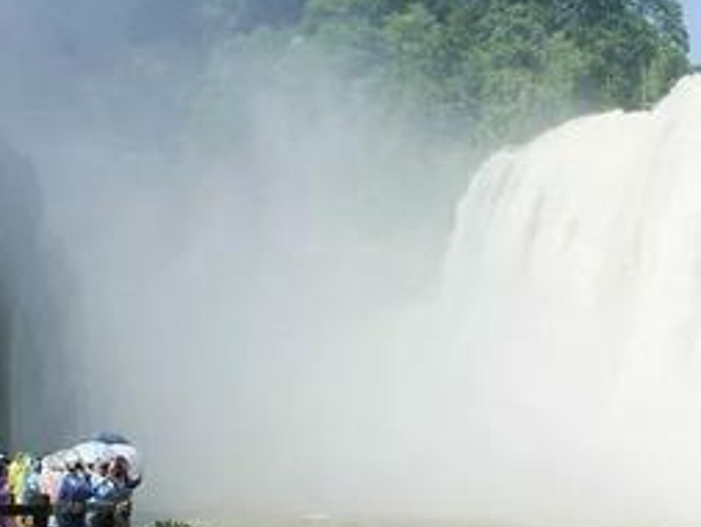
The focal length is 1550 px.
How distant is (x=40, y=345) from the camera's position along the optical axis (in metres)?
54.9

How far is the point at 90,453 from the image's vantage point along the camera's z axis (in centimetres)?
1576

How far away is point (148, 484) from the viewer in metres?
59.9

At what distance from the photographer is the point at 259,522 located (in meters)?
39.6

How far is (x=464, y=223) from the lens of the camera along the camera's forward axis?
2392 inches

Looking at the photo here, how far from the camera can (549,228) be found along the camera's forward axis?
5472 cm

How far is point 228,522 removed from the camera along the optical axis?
3967 centimetres

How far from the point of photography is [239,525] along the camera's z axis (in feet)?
126
